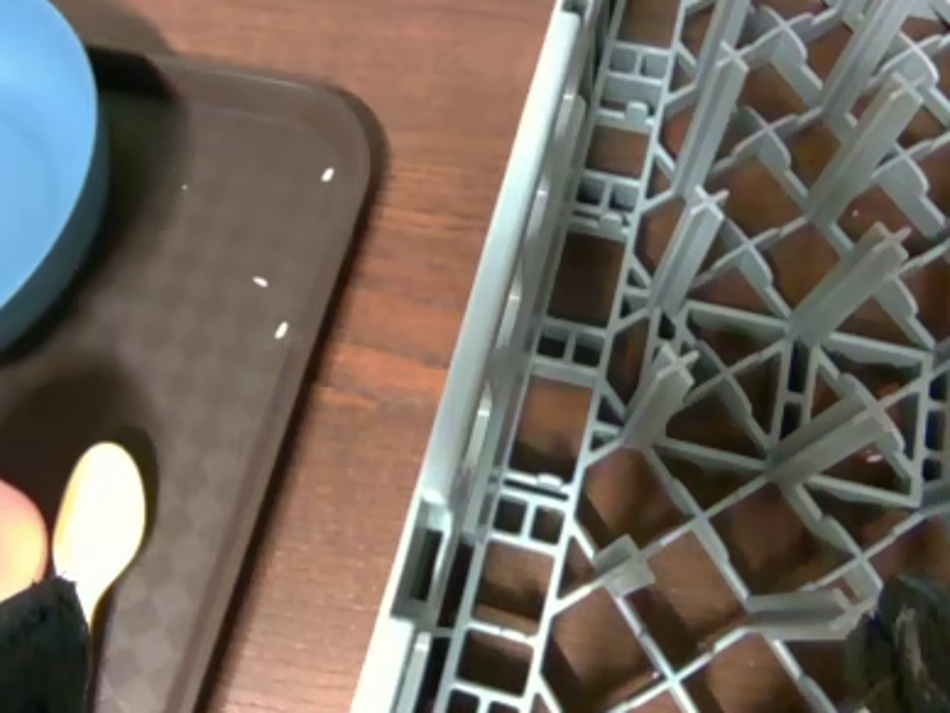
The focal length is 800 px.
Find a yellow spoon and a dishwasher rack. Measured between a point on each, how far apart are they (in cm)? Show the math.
Yellow spoon: at (96, 537), depth ≈ 29.3 cm
Dishwasher rack: at (853, 354), depth ≈ 29.6 cm
Gap in the image plane ≈ 28.9 cm
Depth gap = 29.6 − 29.3 = 0.3 cm
Total distance = √(gap in the image plane² + depth gap²) = √(28.9² + 0.3²) = 28.9 cm
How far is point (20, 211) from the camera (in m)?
0.350
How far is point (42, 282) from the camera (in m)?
0.297
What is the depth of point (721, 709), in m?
0.271
